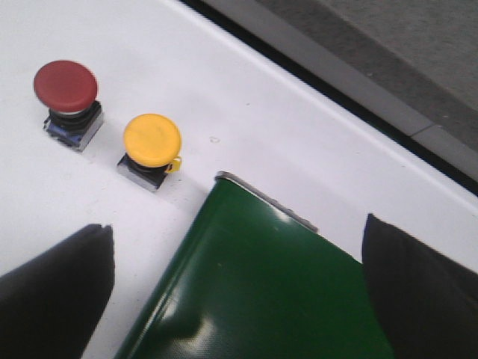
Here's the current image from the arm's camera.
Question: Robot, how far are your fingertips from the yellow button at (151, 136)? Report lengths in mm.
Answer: The gap is 150 millimeters.

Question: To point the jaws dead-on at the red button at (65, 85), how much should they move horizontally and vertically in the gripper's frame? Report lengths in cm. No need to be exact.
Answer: Move 11 centimeters left and 4 centimeters up.

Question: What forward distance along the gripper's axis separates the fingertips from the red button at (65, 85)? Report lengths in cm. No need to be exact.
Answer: 14 centimeters more.

